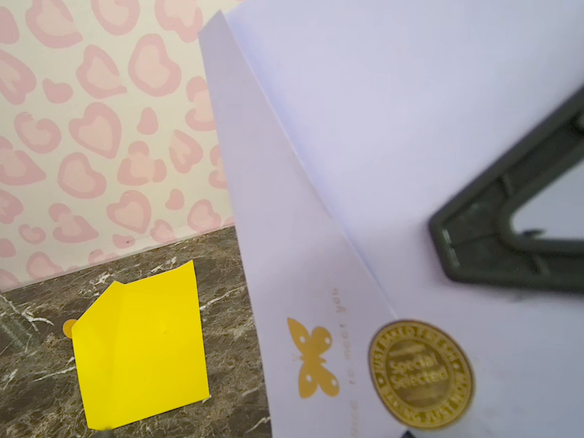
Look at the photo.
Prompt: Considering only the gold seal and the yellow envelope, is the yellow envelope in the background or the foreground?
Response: the background

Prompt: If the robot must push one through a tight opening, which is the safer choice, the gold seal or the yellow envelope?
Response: the gold seal

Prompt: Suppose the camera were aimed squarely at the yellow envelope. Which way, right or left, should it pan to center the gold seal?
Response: right

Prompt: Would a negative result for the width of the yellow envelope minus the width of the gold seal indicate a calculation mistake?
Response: yes

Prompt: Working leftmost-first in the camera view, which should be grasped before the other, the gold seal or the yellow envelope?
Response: the yellow envelope

